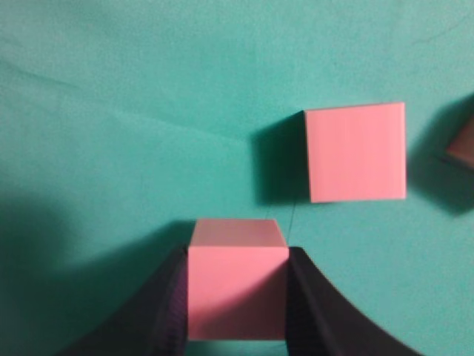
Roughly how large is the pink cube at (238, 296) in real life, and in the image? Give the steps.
Actual size ≈ 3.9 cm
Opposite edges: (238, 219), (238, 339)
Size in the image = 339 − 219 = 120 px
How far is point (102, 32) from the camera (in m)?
0.157
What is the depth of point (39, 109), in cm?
16.8
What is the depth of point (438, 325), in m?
0.154
